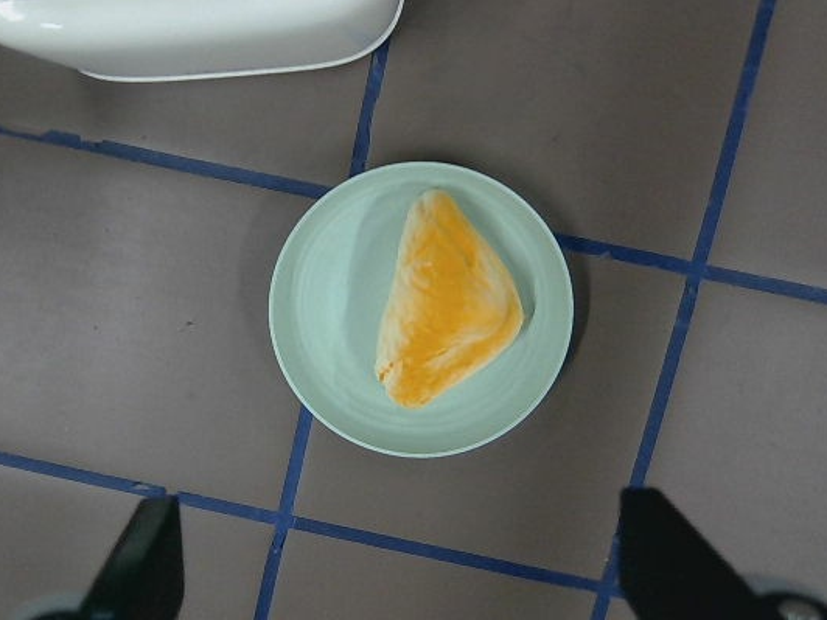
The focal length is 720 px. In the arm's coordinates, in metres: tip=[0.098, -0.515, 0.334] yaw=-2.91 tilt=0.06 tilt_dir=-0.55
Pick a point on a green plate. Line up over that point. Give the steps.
Green plate: at (333, 274)
Where the gripper would land: (382, 298)
Gap right in the image ~ -0.032 m
Gap up in the image ~ 0.017 m
Image right, in the arm's axes = (cos(yaw), sin(yaw)) = (cos(-2.91), sin(-2.91)) = (-0.973, -0.230)
Image up, in the arm's axes = (-sin(yaw), cos(yaw)) = (0.230, -0.973)
Move = gap right * image right + gap up * image up = -0.032 * (-0.973, -0.230) + 0.017 * (0.230, -0.973) = (0.035, -0.009) m
New position = tip + move = (0.098, -0.515) + (0.035, -0.009) = (0.133, -0.524) m
Length of the move = sqrt(0.035**2 + (-0.009)**2) = 0.036 m
Lined up before moving (within 0.02 m)? 0.036 >= 0.02, so no
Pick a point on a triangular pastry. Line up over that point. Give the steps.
Triangular pastry: at (454, 316)
Where the gripper would land: (382, 298)
Gap right in the image ~ 0.045 m
Gap up in the image ~ -0.006 m
Image right, in the arm's axes = (cos(yaw), sin(yaw)) = (cos(-2.91), sin(-2.91)) = (-0.973, -0.230)
Image up, in the arm's axes = (-sin(yaw), cos(yaw)) = (0.230, -0.973)
Move = gap right * image right + gap up * image up = 0.045 * (-0.973, -0.230) + (-0.006) * (0.230, -0.973) = (-0.045, -0.005) m
New position = tip + move = (0.098, -0.515) + (-0.045, -0.005) = (0.053, -0.520) m
Length of the move = sqrt((-0.045)**2 + (-0.005)**2) = 0.045 m
Lined up before moving (within 0.02 m)? 0.045 >= 0.02, so no
